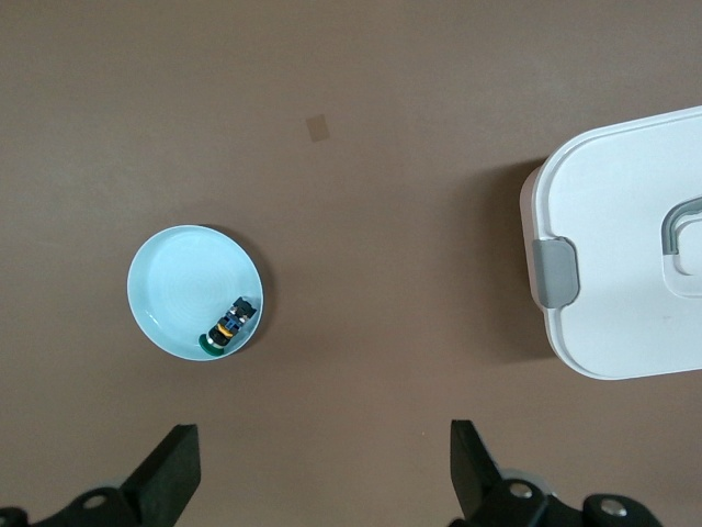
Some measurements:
The spot at pixel (255, 224) has a depth from the camera of 55.5 centimeters.
The spot at pixel (532, 242) has a depth from the camera of 39.4 centimeters.
The spot at pixel (184, 63) has a depth from the camera of 52.2 centimeters.
The spot at pixel (199, 51) has a depth from the camera of 51.8 centimeters.
The spot at pixel (580, 257) has a depth from the camera of 38.0 centimeters.
